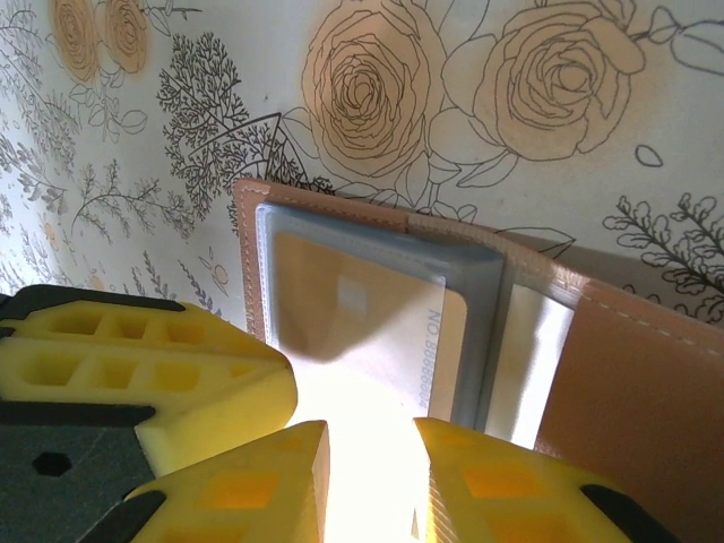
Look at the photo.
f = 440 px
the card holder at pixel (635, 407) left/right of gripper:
right
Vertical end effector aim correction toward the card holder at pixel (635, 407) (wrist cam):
up
